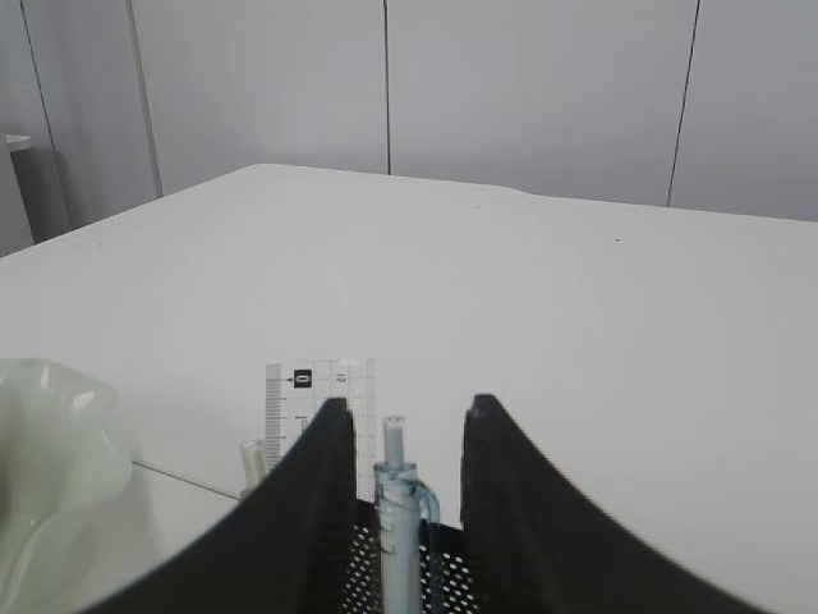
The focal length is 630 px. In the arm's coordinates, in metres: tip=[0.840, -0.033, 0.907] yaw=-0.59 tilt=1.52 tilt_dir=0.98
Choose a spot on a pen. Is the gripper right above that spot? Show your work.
Pen: pixel (398, 507)
Going straight down, the gripper lands: below the image
Error right in the image ≈ -0.001 m
Error up in the image ≈ -0.011 m (as if seen from straight overhead; perspective puts the point's pixel above the landing spot)
Image right, in the arm's axes = (cos(yaw), sin(yaw)) = (cos(-0.59), sin(-0.59)) = (0.831, -0.556)
Image up, in the arm's axes = (-sin(yaw), cos(yaw)) = (0.556, 0.831)
Move = error right * image right + error up * image up = -0.001 * (0.831, -0.556) + (-0.011) * (0.556, 0.831) = (-0.007, -0.009) m
Goal = tip + move = (0.840, -0.033) + (-0.007, -0.009) = (0.833, -0.042) m
Length of the move = sqrt((-0.007)^2 + (-0.009)^2) = 0.011 m
Lined up (within 0.02 m)? 0.011 < 0.02, so yes
